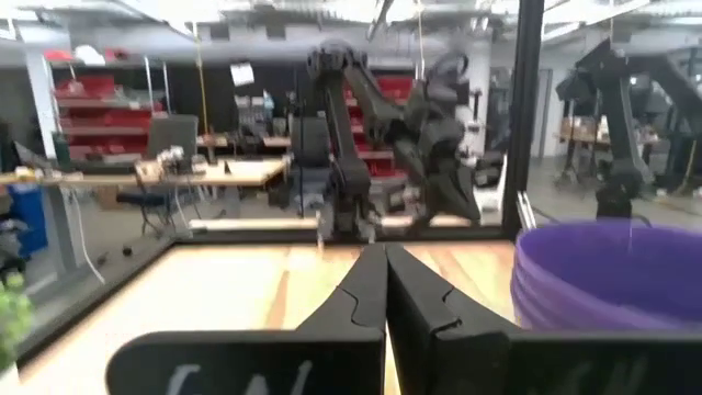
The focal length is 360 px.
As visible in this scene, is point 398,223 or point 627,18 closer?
point 398,223

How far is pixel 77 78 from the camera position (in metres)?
3.823

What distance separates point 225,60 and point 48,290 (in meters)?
2.980

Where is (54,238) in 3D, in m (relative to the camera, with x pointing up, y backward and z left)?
(-0.251, -2.341, 1.998)

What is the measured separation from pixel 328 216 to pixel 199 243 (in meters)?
0.279

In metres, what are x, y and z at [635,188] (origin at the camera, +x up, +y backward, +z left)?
(0.027, -0.740, -0.593)

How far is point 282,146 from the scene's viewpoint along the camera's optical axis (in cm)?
381.6

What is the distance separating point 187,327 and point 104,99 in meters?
4.396

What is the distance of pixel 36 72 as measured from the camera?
3.747 metres

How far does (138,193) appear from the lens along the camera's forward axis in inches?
98.86

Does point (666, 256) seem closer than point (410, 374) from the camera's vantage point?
No

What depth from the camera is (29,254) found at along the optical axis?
8.431 ft

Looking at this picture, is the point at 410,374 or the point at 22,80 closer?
the point at 410,374

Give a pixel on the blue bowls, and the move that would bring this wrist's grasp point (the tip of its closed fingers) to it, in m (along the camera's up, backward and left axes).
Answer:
[609, 273], offset (-0.015, -0.056, -0.110)

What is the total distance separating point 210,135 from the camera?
3.857 metres

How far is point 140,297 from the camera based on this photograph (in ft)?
1.745

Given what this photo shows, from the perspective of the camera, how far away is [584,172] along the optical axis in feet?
15.083

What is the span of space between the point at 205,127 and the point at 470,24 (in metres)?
3.402
